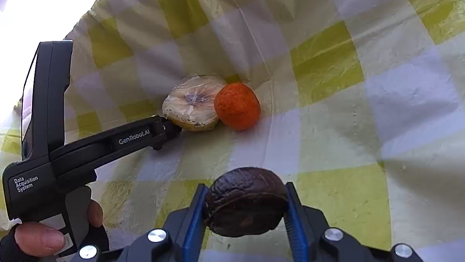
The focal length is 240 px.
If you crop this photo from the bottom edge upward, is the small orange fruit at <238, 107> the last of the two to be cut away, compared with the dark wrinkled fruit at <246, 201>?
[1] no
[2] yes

[2] yes

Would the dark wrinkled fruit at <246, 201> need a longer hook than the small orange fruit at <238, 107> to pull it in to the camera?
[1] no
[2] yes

[1] no

